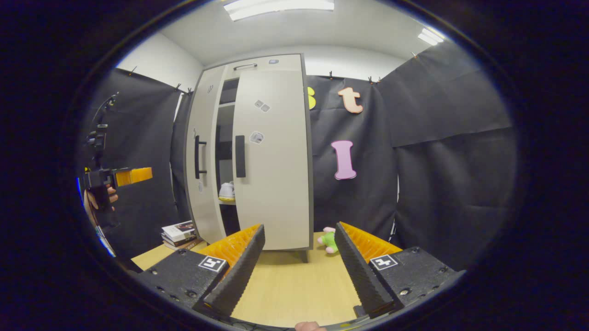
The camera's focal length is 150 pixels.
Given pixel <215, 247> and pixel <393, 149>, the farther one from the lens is pixel <393, 149>.
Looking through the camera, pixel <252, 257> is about 0.10m away.
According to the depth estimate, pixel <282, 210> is 0.50m from the camera.
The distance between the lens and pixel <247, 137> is 0.49m.
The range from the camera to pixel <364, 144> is 1.02m.
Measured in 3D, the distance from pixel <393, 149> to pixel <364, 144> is 0.26m.
